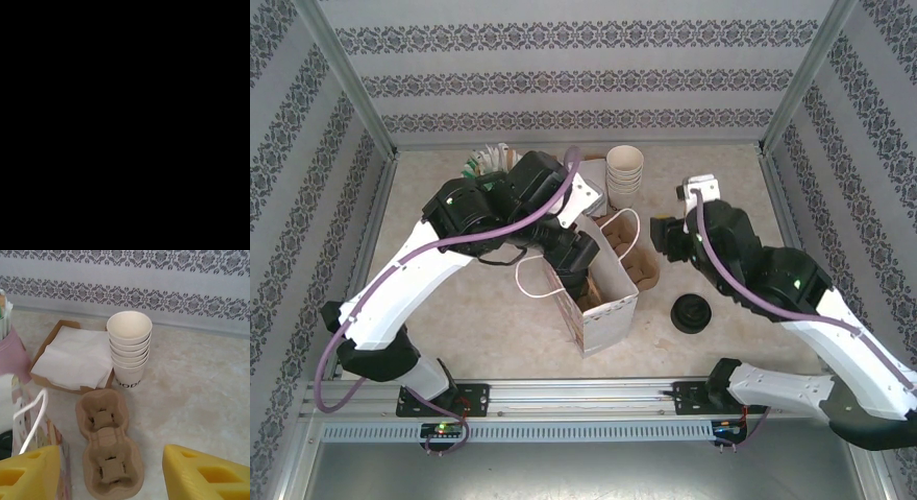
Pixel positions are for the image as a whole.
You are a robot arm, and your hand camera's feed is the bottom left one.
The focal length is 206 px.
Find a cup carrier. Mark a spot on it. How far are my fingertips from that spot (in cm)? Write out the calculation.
Where the fingertips would meet: pixel (111, 454), depth ≈ 9.3 cm
Cup carrier: pixel (107, 445), depth ≈ 38.6 cm
Ahead = object depth - fingertip depth = 38.6 - 9.3 = 29.3 cm
Right of the fingertips ≈ -0.5 cm
Down from the fingertips ≈ 9.3 cm
Total distance = sqrt(ahead^2 + right^2 + down^2) = sqrt(29.3^2 + (-0.5)^2 + 9.3^2) = 30.7 cm
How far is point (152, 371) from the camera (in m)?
0.569
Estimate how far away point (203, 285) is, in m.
0.568
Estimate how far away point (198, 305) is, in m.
0.618
